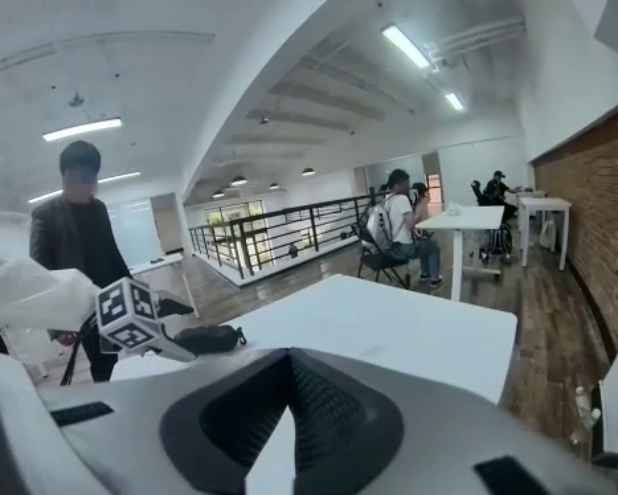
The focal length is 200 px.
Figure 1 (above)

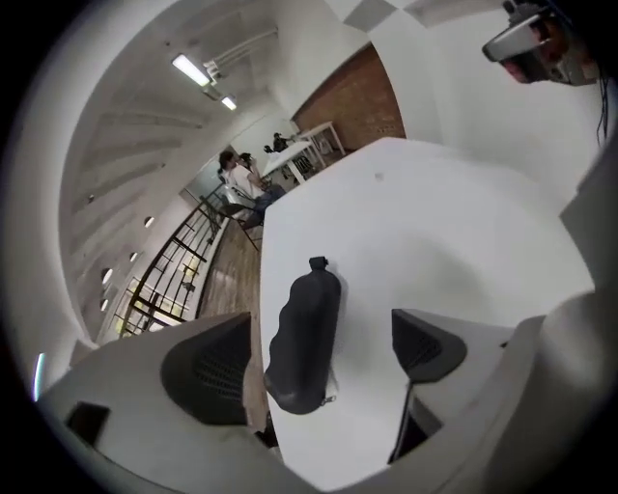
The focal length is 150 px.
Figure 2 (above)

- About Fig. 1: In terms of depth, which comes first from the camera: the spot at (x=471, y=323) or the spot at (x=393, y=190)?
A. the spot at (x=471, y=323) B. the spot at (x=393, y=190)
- A
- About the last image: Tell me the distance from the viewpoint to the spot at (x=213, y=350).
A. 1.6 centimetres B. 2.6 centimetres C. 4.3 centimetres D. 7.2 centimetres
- C
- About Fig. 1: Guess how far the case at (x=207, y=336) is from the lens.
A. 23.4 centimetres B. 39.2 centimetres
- B
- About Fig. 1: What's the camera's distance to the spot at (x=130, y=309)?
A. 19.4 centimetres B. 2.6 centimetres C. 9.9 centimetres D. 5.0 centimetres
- A
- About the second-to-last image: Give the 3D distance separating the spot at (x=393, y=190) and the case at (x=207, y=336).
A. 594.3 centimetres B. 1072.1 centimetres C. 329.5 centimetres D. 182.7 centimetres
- D
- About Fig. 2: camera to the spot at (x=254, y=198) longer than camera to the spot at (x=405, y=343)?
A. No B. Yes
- B
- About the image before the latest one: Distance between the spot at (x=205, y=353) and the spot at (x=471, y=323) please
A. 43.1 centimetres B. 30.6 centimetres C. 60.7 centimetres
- C
